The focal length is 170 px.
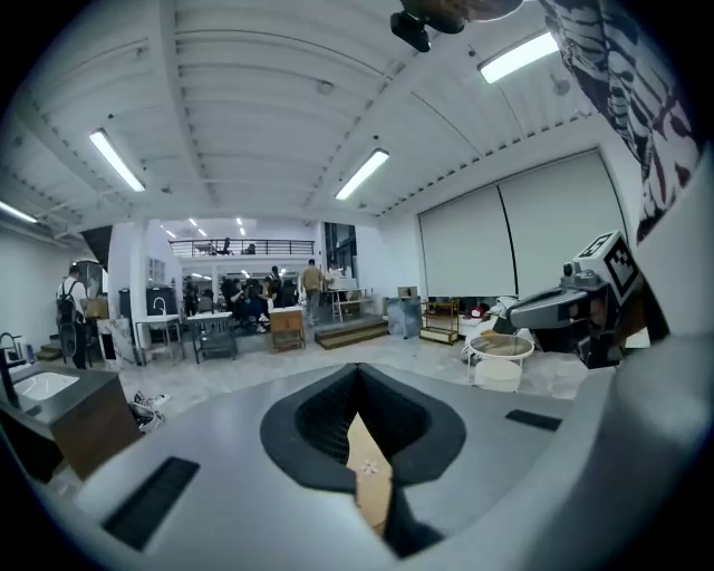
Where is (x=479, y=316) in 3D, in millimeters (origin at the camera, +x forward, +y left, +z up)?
(2406, -2081, -554)

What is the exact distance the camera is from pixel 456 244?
2.826 meters

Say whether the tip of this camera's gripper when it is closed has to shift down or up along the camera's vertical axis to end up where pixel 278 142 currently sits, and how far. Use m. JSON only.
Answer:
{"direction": "up", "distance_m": 1.789}

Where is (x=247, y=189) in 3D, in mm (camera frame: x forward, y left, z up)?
(2426, 1871, 1648)

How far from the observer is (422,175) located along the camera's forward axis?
8.343 feet

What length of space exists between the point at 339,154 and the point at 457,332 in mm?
3334

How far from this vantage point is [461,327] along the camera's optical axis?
2599mm

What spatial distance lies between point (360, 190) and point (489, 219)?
92.61 inches

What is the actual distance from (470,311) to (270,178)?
4122mm

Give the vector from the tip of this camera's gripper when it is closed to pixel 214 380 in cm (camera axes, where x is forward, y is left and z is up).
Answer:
(152.1, 182.3, -122.3)

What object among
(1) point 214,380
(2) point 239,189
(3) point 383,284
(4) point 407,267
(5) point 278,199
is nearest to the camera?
(1) point 214,380

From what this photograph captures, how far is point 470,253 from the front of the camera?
262.2cm

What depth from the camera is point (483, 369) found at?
4.135 ft

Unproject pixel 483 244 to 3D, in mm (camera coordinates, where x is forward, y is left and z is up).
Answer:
(2400, -2183, 648)

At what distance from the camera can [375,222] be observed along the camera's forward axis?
4.303 meters

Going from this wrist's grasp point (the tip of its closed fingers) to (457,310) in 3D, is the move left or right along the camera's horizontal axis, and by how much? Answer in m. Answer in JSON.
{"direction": "right", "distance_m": 1.791}

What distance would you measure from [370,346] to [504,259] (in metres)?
2.677

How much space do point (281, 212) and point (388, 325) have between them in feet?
10.646

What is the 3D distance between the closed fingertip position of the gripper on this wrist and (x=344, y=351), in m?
2.859

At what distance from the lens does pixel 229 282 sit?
3093mm

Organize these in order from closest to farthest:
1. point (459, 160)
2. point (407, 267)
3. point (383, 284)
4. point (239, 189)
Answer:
point (459, 160) < point (239, 189) < point (407, 267) < point (383, 284)

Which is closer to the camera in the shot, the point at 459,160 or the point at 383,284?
the point at 459,160

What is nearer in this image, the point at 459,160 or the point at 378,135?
the point at 378,135

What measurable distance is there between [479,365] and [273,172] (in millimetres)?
3636

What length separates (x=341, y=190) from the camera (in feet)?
7.662

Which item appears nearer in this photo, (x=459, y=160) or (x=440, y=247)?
(x=459, y=160)

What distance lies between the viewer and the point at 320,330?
3416 millimetres
